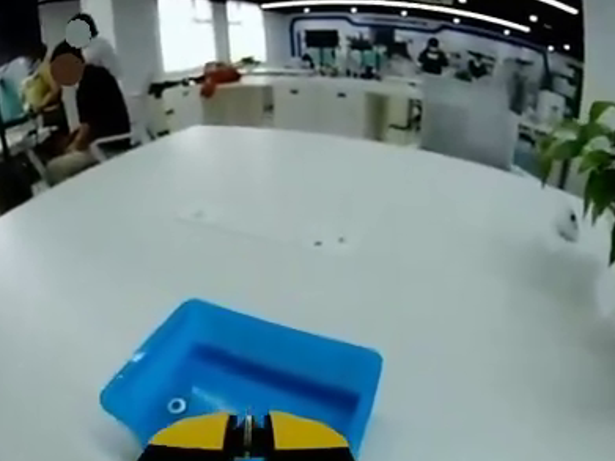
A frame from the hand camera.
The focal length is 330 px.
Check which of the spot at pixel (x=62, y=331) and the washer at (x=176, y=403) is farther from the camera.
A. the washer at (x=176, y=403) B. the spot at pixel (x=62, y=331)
B
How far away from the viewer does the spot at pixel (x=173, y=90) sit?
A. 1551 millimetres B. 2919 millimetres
B
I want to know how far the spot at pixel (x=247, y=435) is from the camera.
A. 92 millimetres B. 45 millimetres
A
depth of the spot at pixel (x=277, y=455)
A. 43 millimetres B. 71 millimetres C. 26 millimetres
B
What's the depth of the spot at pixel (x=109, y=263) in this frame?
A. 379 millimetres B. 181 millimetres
A
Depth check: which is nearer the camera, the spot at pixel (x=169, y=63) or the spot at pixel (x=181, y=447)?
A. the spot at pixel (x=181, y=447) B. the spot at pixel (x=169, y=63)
A
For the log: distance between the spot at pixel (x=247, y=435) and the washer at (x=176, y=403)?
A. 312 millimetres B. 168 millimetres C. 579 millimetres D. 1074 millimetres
B
